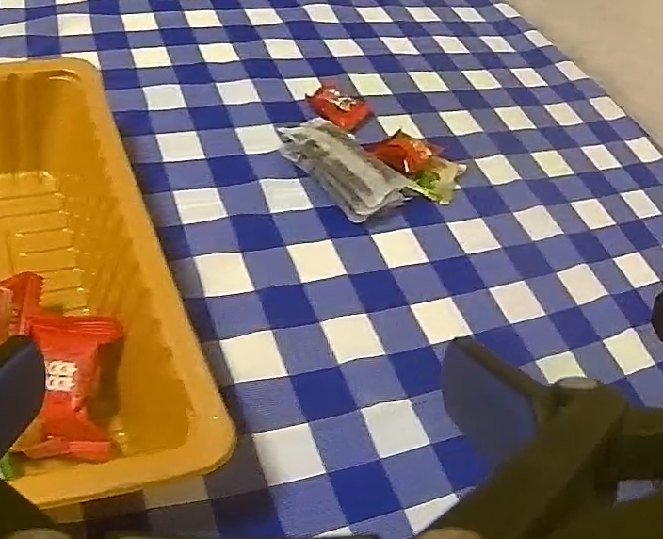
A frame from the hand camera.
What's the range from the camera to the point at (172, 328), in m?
0.278 metres.
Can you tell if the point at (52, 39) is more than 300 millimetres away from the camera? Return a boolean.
True
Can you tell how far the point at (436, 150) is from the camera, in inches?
Looks like 18.4 inches.
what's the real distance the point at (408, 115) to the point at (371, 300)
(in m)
It's about 0.191 metres.
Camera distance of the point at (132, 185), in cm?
That's 32.9 centimetres.
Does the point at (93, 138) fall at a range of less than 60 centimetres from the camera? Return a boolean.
True
